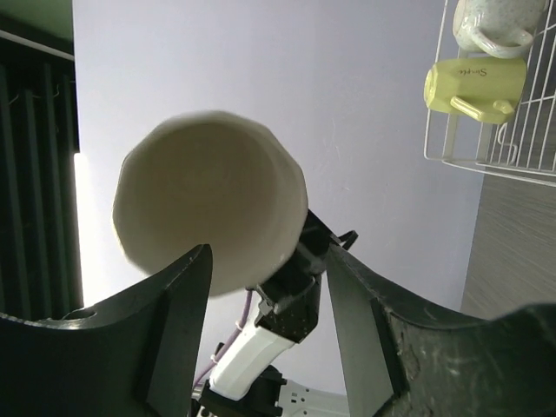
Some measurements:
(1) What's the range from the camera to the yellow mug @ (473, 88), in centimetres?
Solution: about 45.8 cm
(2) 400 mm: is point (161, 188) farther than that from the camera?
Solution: no
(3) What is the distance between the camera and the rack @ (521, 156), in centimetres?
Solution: about 52.3 cm
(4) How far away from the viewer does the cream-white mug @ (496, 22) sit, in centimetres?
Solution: about 42.7 cm
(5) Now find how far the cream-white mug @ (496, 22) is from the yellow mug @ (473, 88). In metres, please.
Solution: about 0.079 m
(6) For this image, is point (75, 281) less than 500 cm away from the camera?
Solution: yes
